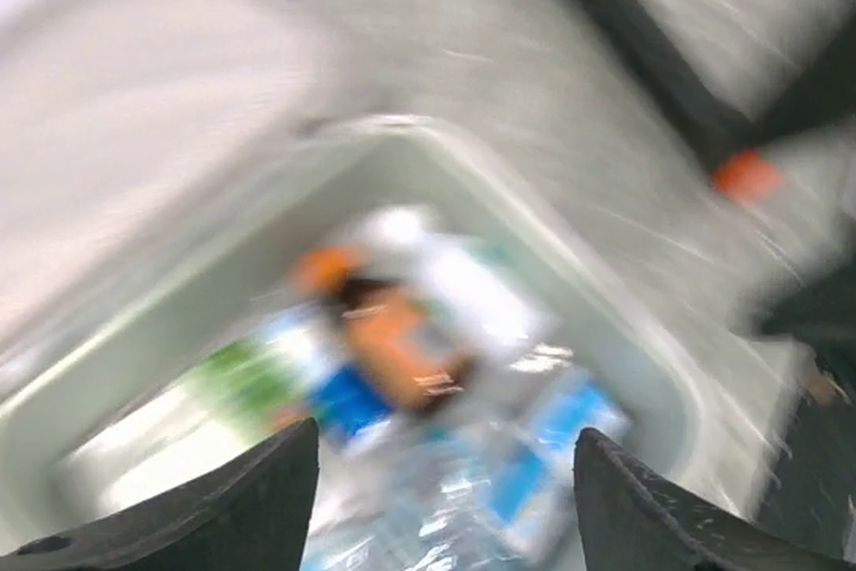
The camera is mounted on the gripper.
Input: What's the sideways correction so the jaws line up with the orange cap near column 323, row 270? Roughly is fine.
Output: Something like 7 cm to the left.
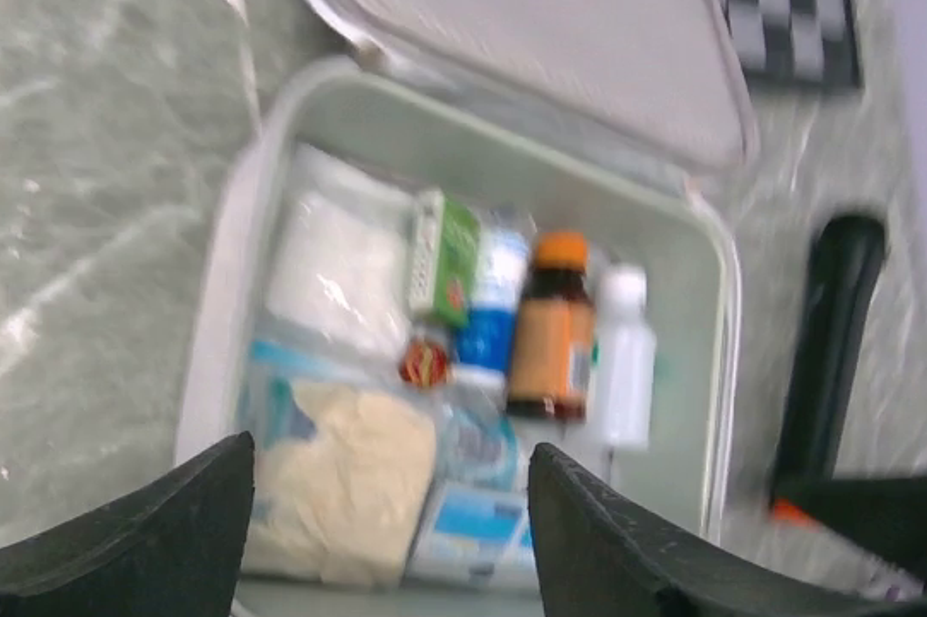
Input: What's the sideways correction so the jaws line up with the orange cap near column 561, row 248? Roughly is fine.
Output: Something like 8 cm to the right.
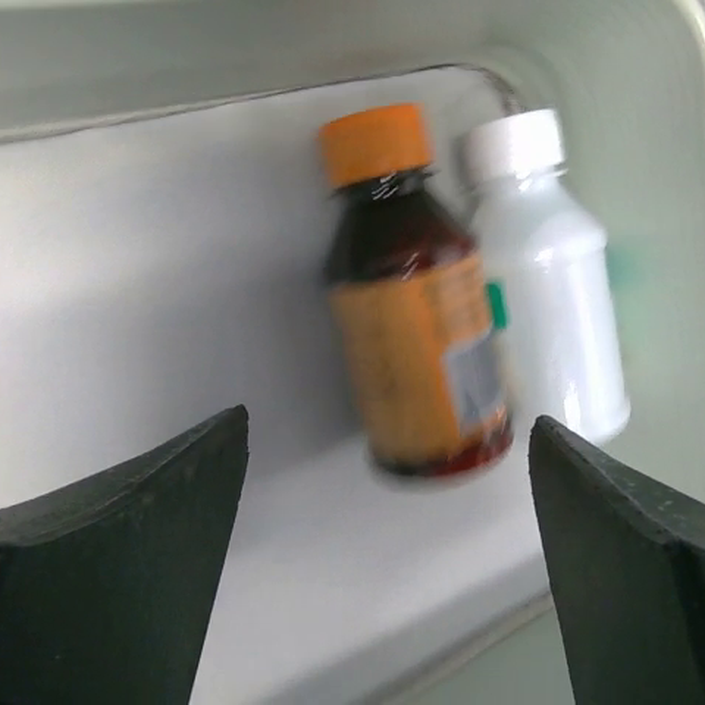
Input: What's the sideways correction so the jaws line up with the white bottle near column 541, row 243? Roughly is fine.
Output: Something like 4 cm to the right.
